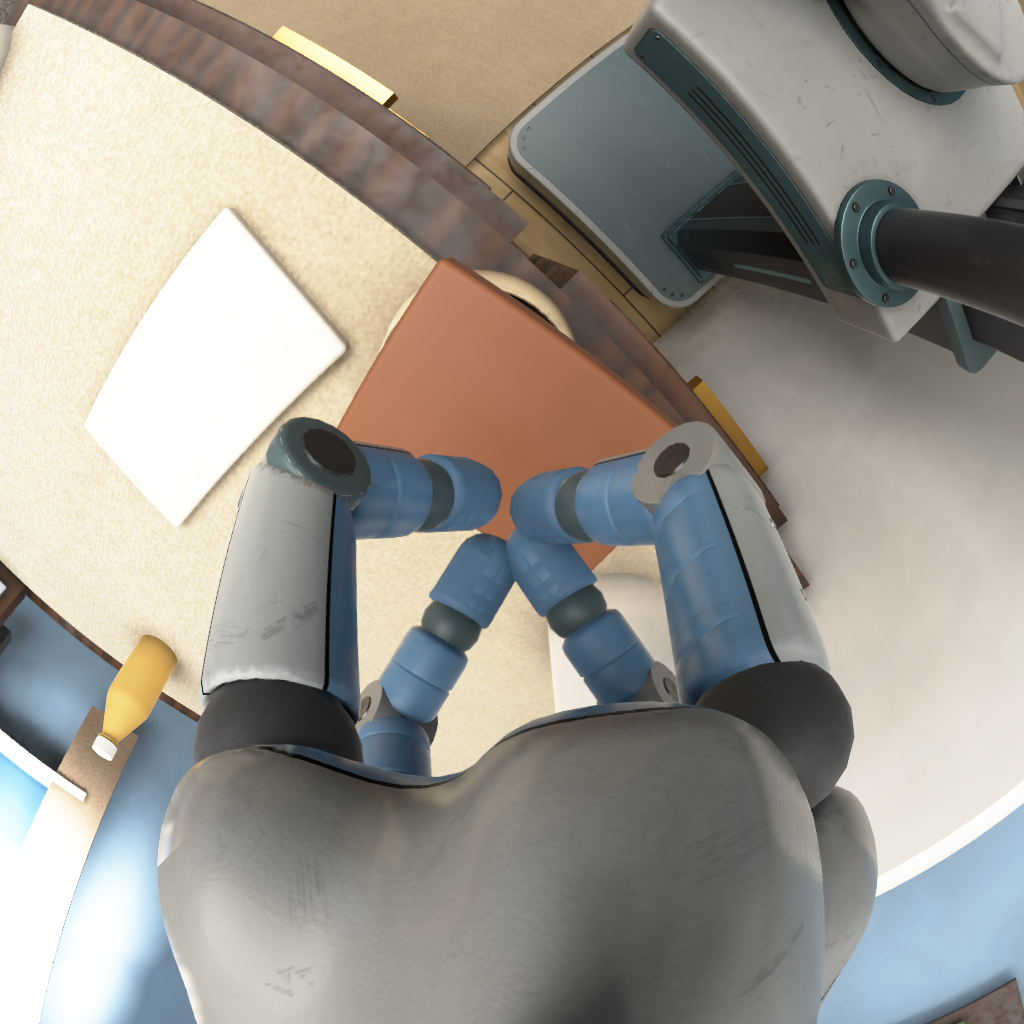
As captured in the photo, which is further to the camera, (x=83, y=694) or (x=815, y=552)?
(x=83, y=694)

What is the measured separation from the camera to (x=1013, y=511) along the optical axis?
0.270 meters

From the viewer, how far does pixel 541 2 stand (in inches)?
25.57

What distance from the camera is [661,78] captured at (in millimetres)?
213

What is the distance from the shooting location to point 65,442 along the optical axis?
1.056 ft

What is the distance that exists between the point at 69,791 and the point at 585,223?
8.418 ft

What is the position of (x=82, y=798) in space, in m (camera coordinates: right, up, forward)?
(-1.736, -1.158, 1.100)

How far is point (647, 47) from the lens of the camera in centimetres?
18.8

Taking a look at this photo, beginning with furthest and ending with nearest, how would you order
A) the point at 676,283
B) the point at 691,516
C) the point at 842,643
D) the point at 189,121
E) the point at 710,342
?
the point at 710,342
the point at 676,283
the point at 842,643
the point at 189,121
the point at 691,516

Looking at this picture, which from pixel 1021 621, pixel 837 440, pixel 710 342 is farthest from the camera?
pixel 710 342

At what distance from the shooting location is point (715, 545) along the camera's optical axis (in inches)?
2.61

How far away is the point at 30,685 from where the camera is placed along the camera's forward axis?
1.306 metres

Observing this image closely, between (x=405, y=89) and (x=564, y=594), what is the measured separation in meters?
1.223

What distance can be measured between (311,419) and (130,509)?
1.435ft

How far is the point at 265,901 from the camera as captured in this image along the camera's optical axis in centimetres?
2.7

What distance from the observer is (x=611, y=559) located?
0.399 metres

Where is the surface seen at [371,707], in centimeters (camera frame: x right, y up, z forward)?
(-4.1, -5.7, 12.7)

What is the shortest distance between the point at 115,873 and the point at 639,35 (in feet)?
9.008

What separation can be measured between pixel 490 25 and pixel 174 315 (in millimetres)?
1091

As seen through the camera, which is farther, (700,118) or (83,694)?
(83,694)

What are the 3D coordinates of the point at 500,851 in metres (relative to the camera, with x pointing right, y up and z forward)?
(-0.001, -0.023, 0.026)

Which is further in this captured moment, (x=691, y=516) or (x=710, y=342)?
(x=710, y=342)

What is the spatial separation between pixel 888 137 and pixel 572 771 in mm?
385
